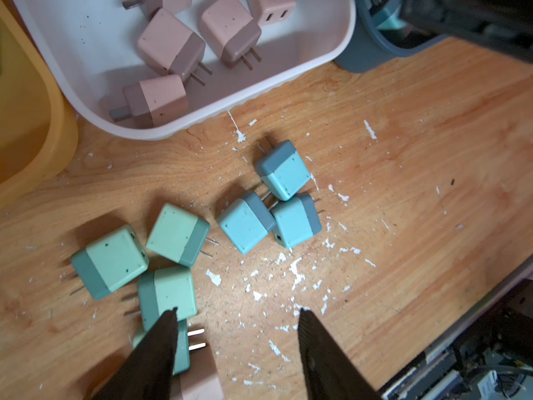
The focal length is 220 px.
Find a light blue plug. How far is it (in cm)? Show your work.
Pixel: (283, 172)
Endpoints: (269, 151), (298, 190)
Apparent size = √((298 - 269)² + (190 - 151)²) = 49 px
True size ≈ 4.9 cm
Distance = focal length × true size / apparent size = 220 × 4.9 / 49 = 22.0 cm
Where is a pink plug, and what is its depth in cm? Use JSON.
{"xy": [230, 29], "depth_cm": 20.1}
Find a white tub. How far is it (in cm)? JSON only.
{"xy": [86, 34], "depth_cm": 19.4}
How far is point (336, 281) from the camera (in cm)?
27.3
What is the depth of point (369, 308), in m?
0.29
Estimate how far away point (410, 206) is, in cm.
30.5
